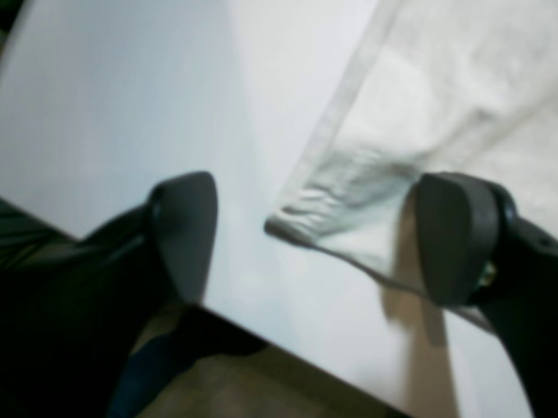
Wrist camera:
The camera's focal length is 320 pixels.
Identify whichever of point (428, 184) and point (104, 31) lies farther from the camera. point (104, 31)
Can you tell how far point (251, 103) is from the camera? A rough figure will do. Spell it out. thirteen centimetres
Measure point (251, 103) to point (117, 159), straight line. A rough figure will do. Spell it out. six centimetres
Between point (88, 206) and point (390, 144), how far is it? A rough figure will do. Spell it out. thirteen centimetres
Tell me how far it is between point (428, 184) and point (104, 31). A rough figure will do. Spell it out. fourteen centimetres
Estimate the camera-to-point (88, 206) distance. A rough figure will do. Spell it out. fifteen centimetres
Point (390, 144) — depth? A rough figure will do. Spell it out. eleven centimetres
